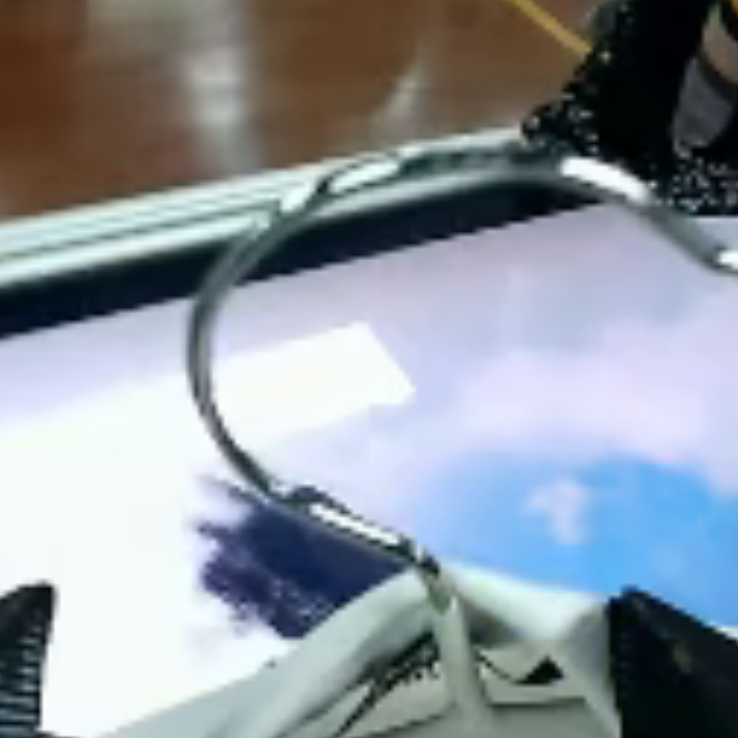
Compared with pixel x=79, y=711, pixel x=8, y=149 is farther from the lens by 145 centimeters.
